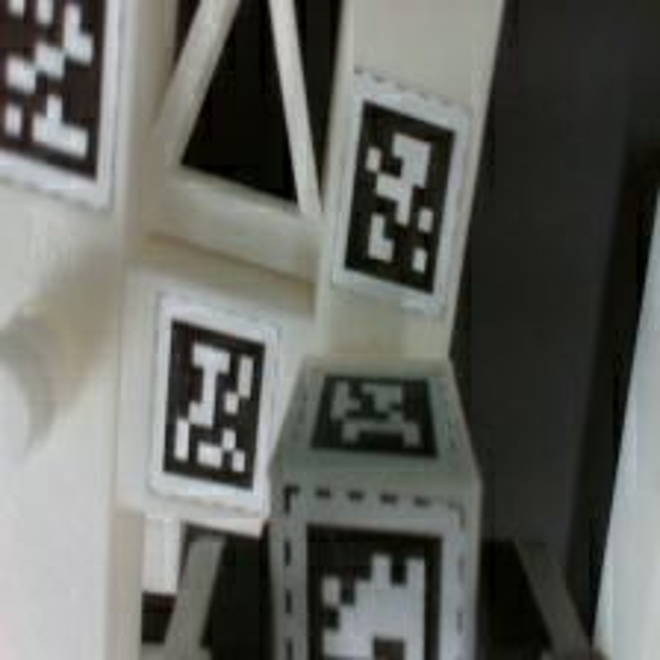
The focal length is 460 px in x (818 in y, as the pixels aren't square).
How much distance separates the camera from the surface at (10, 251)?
About 3.7in
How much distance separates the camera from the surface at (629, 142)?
About 7.9in
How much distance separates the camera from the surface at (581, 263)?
About 8.1in
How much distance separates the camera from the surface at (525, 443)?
About 8.5in
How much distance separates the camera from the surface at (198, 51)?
About 4.1in
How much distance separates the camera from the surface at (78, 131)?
About 3.6in
